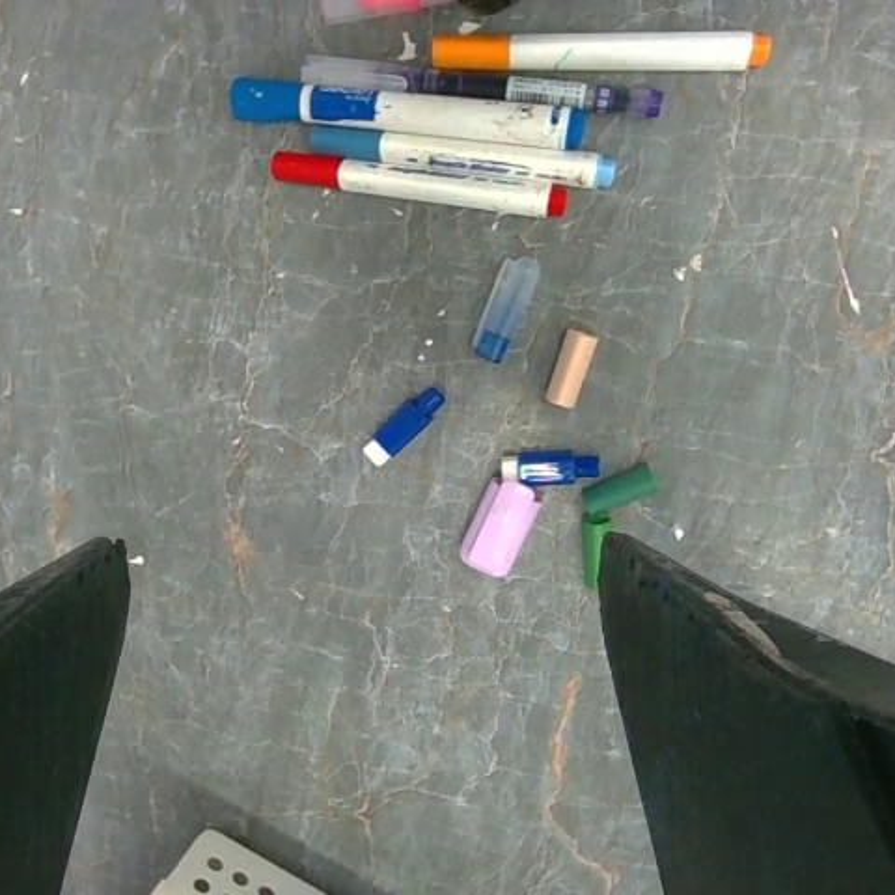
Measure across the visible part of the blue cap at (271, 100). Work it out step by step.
Real size ≈ 3.0 cm
Opposite edges: (230, 100), (301, 100)
Size in the image = 301 − 230 = 71 px
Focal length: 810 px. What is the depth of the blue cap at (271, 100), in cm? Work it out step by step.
Depth = focal length × real size / size in the image = 810 × 3.0 / 71 = 34.2 cm
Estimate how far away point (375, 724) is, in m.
0.39
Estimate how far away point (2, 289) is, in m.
0.39
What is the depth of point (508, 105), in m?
0.31
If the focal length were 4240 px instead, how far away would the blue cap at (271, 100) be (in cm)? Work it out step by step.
Depth = focal length × real size / size in the image = 4240 × 3.0 / 71 = 179.2 cm
